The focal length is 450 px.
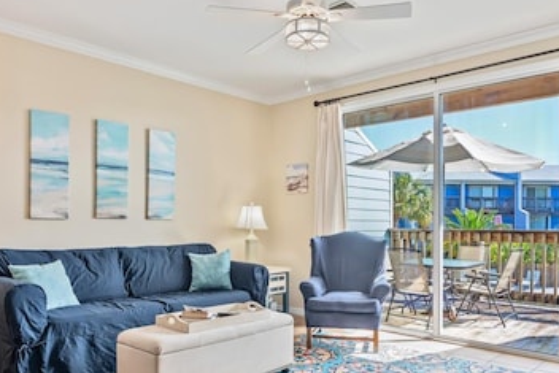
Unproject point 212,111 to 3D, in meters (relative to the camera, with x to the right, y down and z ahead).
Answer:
(-0.76, -0.83, 5.30)

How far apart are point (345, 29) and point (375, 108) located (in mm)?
1365

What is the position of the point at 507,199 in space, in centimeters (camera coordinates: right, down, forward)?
(239, 15, 465)

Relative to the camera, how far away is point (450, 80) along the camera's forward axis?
4321 mm

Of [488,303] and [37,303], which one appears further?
[488,303]

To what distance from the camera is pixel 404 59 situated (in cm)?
455

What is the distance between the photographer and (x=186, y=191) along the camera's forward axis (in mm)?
4963

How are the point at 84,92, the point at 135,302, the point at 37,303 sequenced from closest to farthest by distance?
1. the point at 37,303
2. the point at 135,302
3. the point at 84,92

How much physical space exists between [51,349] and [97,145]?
2.00 m

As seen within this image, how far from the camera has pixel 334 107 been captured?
5.12m

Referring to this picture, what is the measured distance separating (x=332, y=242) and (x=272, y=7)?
7.49ft

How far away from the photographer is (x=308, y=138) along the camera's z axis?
5.49 metres

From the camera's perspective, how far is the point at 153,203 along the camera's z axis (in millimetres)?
4618

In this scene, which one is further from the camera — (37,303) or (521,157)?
(521,157)

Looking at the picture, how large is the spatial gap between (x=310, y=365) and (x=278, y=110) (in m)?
3.48

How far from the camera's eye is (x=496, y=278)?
4742 mm

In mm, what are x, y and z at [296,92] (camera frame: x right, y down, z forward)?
(214, -1114, 5617)

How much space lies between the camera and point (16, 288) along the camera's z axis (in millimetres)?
2773

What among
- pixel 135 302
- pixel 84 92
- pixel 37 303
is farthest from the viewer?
pixel 84 92

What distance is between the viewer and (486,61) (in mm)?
4093

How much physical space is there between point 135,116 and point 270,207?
2.02m

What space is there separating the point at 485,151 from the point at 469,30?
4.05ft

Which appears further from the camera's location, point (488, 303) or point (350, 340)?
point (488, 303)
